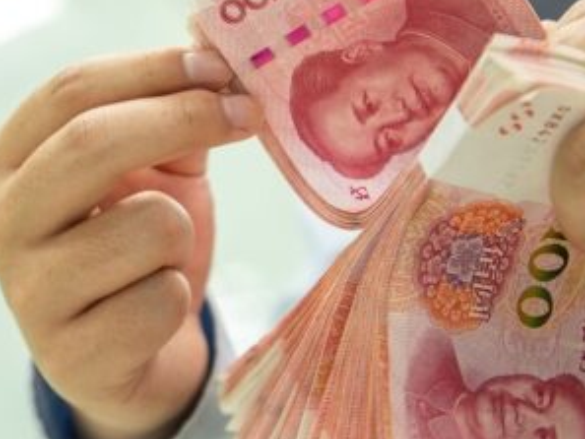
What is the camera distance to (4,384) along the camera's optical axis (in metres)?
2.57

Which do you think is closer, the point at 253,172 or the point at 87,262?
the point at 87,262

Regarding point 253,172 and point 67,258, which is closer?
point 67,258

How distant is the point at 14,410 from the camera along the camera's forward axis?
2568 millimetres

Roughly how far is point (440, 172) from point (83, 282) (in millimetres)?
263

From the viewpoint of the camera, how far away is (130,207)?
944mm

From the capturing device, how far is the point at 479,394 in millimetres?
894

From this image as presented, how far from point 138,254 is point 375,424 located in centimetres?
19

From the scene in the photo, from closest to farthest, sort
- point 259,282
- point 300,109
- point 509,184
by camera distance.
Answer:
point 509,184, point 300,109, point 259,282

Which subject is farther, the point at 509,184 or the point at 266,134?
the point at 266,134

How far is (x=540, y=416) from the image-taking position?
35.4 inches

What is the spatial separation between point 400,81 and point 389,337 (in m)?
0.16

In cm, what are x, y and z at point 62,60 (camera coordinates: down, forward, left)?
(-33, 298, 47)

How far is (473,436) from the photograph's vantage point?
0.89 m

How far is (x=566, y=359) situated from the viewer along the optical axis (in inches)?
35.3

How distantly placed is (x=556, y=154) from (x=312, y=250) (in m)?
0.79

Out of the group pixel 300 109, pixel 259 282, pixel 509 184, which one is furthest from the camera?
pixel 259 282

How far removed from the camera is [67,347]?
0.96 metres

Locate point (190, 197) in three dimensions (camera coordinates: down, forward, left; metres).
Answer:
(-0.02, 1.07, 0.08)

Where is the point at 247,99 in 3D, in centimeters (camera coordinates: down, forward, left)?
(-8, 94, 3)

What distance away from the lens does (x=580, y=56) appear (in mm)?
765

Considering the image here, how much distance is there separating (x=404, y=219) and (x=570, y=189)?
0.12 m

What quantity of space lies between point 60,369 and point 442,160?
12.9 inches
